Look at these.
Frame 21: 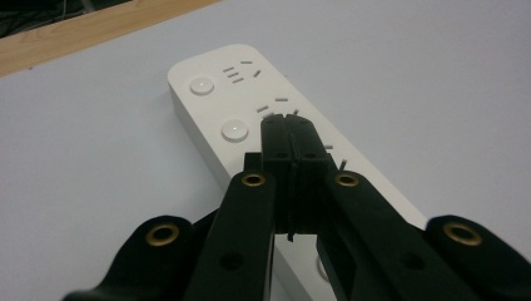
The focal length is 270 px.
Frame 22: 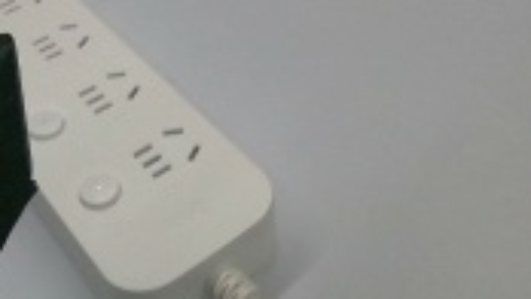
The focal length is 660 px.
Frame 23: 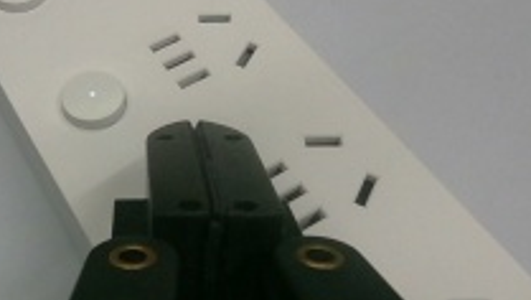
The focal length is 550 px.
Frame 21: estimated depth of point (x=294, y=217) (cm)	8.4
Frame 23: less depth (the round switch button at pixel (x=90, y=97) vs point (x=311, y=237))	point (x=311, y=237)
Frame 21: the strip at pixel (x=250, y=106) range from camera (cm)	16.3
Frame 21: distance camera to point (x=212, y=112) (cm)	16.0
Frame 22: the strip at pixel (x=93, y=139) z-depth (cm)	25.2
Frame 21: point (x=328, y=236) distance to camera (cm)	7.6
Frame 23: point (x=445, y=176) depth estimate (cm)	16.2
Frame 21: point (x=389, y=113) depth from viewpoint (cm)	21.2
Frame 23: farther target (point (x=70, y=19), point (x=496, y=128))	point (x=496, y=128)
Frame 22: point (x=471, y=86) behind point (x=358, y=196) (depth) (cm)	4.3
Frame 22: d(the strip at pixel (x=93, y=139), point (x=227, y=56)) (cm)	10.3
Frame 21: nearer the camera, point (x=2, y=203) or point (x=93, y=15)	point (x=2, y=203)
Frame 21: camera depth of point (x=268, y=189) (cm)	7.1
